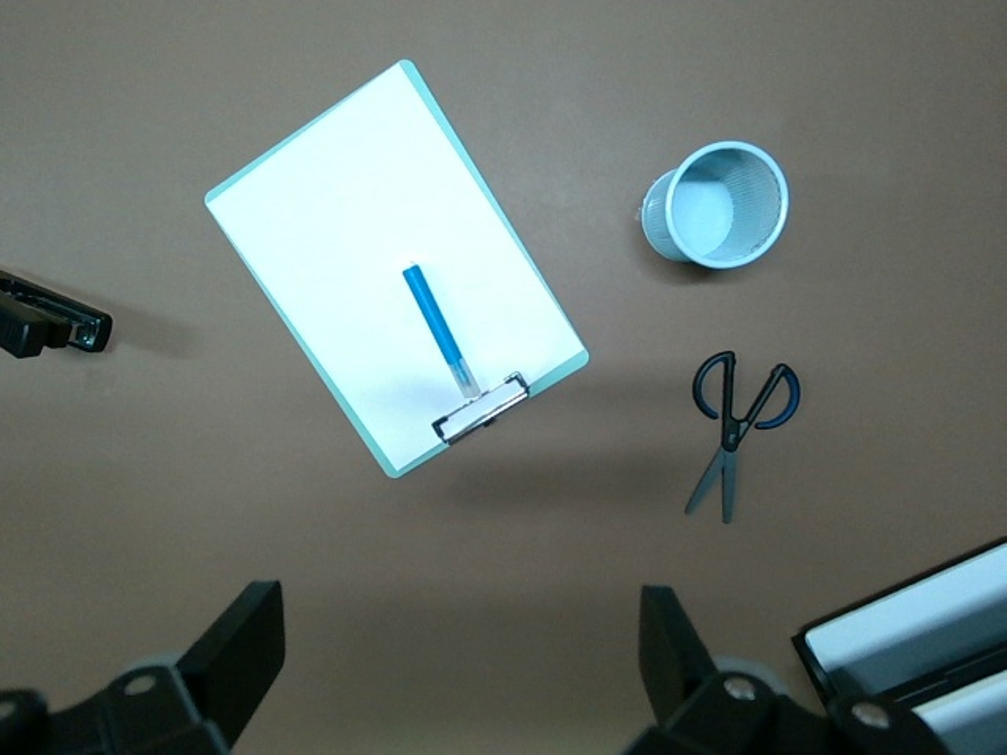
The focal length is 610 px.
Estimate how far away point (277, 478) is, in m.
0.58
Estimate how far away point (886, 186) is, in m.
0.53
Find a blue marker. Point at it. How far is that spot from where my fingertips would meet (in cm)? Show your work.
Where the fingertips would meet: at (467, 601), depth ≈ 16.4 cm
Blue marker: at (414, 276), depth ≈ 53.5 cm
Forward = object depth - fingertip depth = 53.5 - 16.4 = 37.1 cm
Right of the fingertips ≈ -7.0 cm
Down from the fingertips ≈ -15.1 cm
Distance = sqrt(forward^2 + right^2 + down^2) = sqrt(37.1^2 + (-7.0)^2 + (-15.1)^2) = 40.7 cm
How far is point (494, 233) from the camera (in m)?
0.54
